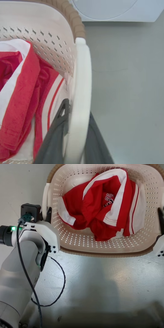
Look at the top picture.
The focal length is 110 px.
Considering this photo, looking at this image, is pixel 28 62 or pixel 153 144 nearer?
pixel 28 62

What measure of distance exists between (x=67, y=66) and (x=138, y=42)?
0.16m

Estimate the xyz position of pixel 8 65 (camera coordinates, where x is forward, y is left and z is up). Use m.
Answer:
(0.170, 0.119, 0.027)

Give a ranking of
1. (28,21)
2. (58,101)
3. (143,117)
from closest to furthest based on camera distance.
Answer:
(28,21) → (58,101) → (143,117)

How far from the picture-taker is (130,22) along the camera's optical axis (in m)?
0.24

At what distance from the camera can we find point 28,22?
0.429 feet

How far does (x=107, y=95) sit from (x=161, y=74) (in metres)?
0.11

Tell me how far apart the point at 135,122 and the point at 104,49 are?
149mm

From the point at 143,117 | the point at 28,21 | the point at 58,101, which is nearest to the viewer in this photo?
the point at 28,21

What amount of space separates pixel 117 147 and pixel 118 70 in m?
0.14

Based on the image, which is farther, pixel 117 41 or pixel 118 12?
pixel 117 41

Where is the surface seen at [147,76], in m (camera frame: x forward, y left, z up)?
(0.218, -0.121, 0.009)

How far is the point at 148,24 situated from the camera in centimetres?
23.7

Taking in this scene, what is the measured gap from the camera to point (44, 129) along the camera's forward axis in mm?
157

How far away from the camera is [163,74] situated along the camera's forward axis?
21.7cm

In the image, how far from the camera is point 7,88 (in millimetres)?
135

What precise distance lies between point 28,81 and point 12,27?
78 millimetres

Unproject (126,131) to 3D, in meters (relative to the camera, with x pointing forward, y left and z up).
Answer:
(0.201, -0.076, -0.086)

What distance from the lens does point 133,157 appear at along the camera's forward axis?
0.19 meters

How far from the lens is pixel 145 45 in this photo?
232 mm

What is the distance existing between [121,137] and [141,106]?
0.216 ft

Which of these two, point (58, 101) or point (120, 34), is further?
point (120, 34)

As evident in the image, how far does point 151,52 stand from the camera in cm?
22.8
